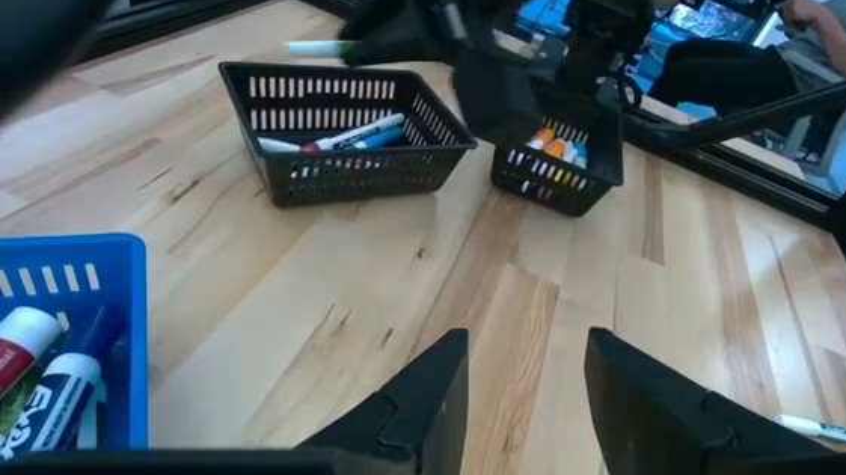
Input: With the camera turning leftward, would whatever is at the centre of the current view leave the shot later or earlier than the marker near (842, 435)?
Output: later
Input: If I tell the robot to shift its gripper leftward in the camera frame, will that help it reach the marker near (842, 435)?
Output: no
